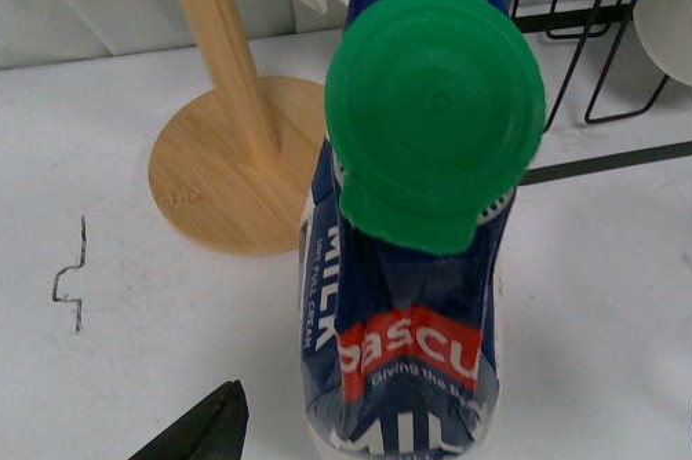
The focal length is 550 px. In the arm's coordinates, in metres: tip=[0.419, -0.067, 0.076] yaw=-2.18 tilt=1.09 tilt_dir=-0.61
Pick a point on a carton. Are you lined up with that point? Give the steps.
Carton: pixel (411, 291)
Where the gripper would land if it went straight down: (457, 392)
Offset right in the picture ≈ -0.010 m
Offset up in the picture ≈ 0.009 m
Picture right, in the arm's axes = (cos(yaw), sin(yaw)) = (cos(-2.18), sin(-2.18)) = (-0.572, -0.820)
Picture up, in the arm's axes = (-sin(yaw), cos(yaw)) = (0.820, -0.572)
Move = offset right · picture right + offset up · picture up = -0.010 · (-0.572, -0.820) + 0.009 · (0.820, -0.572) = (0.013, 0.003) m
Target = tip + move = (0.419, -0.067) + (0.013, 0.003) = (0.432, -0.064) m
Length of the move = √(0.013² + 0.003²) = 0.013 m
Lined up (within 0.02 m)? 0.013 < 0.02, so yes
